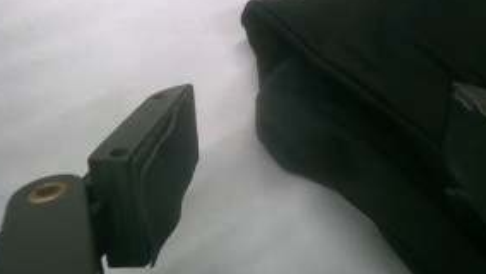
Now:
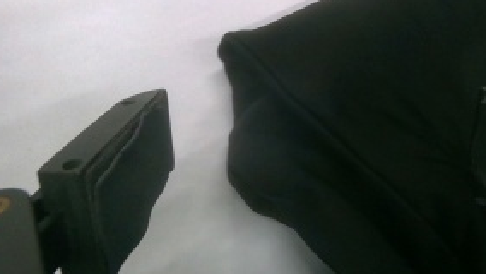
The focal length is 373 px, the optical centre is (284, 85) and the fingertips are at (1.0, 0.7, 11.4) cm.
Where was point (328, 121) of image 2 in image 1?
[356, 76]
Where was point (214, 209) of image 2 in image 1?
[245, 169]
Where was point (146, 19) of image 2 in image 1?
out of view
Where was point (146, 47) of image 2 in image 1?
[171, 20]
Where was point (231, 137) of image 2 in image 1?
[258, 101]
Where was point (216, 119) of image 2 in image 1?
[242, 85]
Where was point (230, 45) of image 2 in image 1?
[253, 11]
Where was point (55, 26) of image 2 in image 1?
[83, 6]
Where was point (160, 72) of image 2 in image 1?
[185, 44]
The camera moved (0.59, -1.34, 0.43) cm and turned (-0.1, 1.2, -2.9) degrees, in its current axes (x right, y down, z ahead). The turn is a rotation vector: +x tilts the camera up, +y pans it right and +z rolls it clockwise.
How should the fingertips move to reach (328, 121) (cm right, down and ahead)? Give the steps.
Match in image 1: (356, 76)
Lens distortion: small
With the camera's turn undone = (356, 76) rotated by (0.1, -1.2, 2.9) degrees = (348, 79)
Parallax in y = 79 - 121 = -42 px
Pixels from centre = 79 - 85 = -6 px
Depth = (focal length * move down - pixels from centre * move ahead) / parallax = (373 * (-1.34) - (-6) * 0.43) / (-42) = (-499.82 - (-2.58)) / (-42) = -497.24 / (-42) = 11.8 cm
Right of the camera = (x - centre x) * depth / focal length = (328 - 284) * 11.8 / 373 = 1.4 cm
Down from the camera = (y - centre y) * depth / focal length = (121 - 85) * 11.8 / 373 = 1.1 cm
From the fingertips = (right, down, depth) - fingertips = (1.4, 1.1, 11.8) - (1.0, 0.7, 11.4) = (0.4, 0.4, 0.4) cm
Is that point where the fingertips would close? yes
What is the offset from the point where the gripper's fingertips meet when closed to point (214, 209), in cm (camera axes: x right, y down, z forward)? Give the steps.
Match in image 1: (245, 169)
Lens distortion: small
With the camera's turn undone = (245, 169) rotated by (0.1, -1.2, 2.9) degrees = (233, 166)
Parallax in y = 166 - 209 = -43 px
Pixels from centre = 166 - 85 = 81 px
Depth = (focal length * move down - pixels from centre * move ahead) / parallax = (373 * (-1.34) - 81 * 0.43) / (-43) = (-499.82 - 34.83) / (-43) = -534.65 / (-43) = 12.4 cm
Right of the camera = (x - centre x) * depth / focal length = (214 - 284) * 12.4 / 373 = -2.3 cm
Down from the camera = (y - centre y) * depth / focal length = (209 - 85) * 12.4 / 373 = 4.1 cm
From the fingertips = (right, down, depth) - fingertips = (-2.3, 4.1, 12.4) - (1.0, 0.7, 11.4) = (-3.3, 3.4, 1.0) cm
Is that point where the fingertips would close? no
